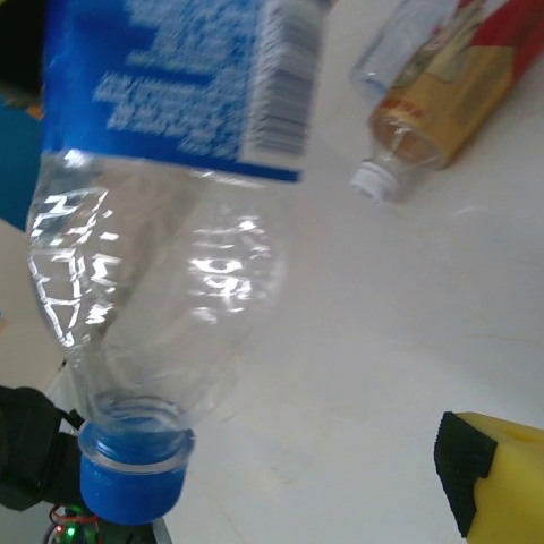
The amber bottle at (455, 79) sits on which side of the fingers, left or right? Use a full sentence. To line up with the amber bottle at (455, 79), the gripper must shift right.
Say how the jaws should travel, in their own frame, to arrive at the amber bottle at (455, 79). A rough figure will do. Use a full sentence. In the end effector's own frame, reaching the amber bottle at (455, 79) takes a move of 15 cm to the right, 6 cm up and 24 cm forward.
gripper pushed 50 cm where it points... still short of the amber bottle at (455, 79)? no
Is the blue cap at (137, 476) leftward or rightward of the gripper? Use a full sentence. The blue cap at (137, 476) lies to the gripper's left.
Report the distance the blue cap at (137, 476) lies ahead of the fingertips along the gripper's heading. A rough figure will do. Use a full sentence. Only counting the approach direction, the blue cap at (137, 476) is forward of the fingertip plane by 1 cm.
